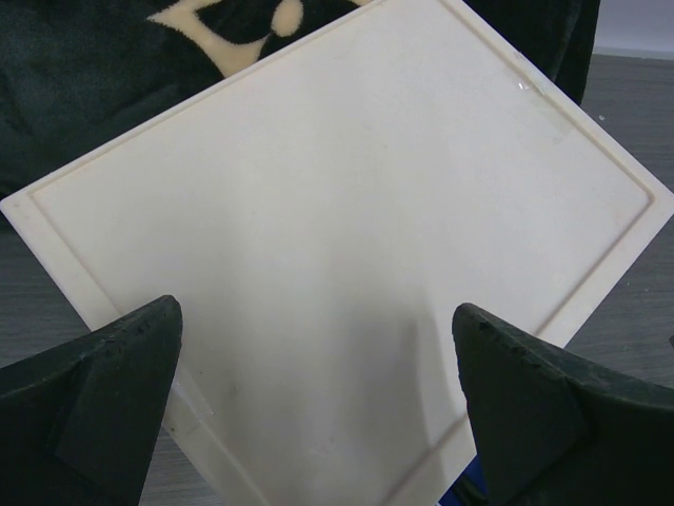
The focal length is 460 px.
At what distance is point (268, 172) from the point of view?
18.4cm

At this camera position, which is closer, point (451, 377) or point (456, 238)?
point (451, 377)

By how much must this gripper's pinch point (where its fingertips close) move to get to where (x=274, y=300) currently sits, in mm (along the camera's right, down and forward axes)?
(-15, -2, 15)

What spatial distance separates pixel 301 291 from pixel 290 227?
0.026m

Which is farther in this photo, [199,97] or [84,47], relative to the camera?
[84,47]

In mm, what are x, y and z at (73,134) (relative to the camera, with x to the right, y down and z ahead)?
(-172, -77, 289)

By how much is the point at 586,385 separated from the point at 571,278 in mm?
121

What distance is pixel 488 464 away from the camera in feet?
0.384

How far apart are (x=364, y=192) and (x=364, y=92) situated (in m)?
0.052

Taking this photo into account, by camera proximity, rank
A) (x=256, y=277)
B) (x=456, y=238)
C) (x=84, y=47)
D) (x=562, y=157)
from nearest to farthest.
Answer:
(x=256, y=277), (x=456, y=238), (x=562, y=157), (x=84, y=47)

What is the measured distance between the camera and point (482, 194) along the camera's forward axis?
19.6 cm

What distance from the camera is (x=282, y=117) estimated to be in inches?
7.72

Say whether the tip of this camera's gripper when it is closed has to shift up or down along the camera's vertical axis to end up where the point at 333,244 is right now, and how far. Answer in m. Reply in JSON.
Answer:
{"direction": "up", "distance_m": 0.022}

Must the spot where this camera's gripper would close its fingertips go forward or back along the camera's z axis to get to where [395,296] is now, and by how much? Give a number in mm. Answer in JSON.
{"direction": "forward", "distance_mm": 23}

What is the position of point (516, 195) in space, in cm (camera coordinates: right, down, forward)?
(7.7, -2.5, 19.9)

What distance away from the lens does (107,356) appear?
96mm

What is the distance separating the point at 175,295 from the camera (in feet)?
0.522

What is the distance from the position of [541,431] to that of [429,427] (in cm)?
7.1

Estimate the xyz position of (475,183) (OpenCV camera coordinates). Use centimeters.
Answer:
(5.9, -3.0, 19.8)

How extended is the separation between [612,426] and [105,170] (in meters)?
0.180

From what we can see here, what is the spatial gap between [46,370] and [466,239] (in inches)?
5.97

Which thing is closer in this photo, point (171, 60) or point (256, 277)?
point (256, 277)

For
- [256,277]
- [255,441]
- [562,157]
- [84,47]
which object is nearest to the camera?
[255,441]

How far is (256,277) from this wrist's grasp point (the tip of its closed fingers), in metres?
0.029

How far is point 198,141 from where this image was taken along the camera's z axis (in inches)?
7.31

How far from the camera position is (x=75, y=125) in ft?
0.936

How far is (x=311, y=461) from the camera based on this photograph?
0.145 m
